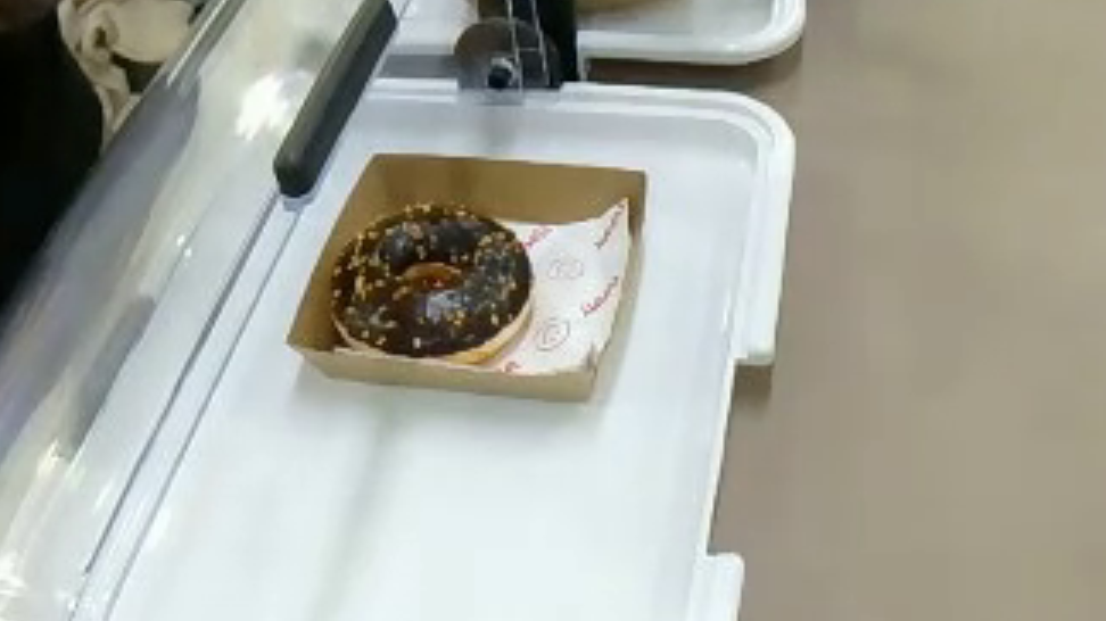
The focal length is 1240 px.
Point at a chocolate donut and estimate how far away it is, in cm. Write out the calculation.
Location: (435, 281)
Endpoints: (336, 272), (530, 292)
Size in the image = sqrt((530 - 336)^2 + (292 - 272)^2) = 195 px
Real size ≈ 9.1 cm
Distance from the camera = focal length * real size / size in the image = 1240 * 9.1 / 195 = 57.9 cm
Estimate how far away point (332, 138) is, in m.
0.375
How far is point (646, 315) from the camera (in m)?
0.565
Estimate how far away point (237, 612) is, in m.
0.484
